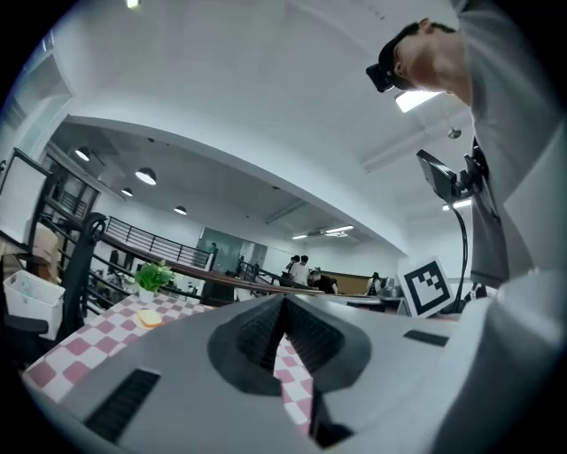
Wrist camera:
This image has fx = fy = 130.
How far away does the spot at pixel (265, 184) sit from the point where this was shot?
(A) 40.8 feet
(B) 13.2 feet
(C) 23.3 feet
B
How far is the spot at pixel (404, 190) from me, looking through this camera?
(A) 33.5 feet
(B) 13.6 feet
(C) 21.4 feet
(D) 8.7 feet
D
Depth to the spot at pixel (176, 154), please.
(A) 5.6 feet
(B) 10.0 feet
B
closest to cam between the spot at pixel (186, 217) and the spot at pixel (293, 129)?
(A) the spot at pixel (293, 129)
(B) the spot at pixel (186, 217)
A
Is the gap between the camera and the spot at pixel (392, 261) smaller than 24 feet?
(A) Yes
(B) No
A
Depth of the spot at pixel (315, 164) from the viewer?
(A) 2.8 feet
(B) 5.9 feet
B
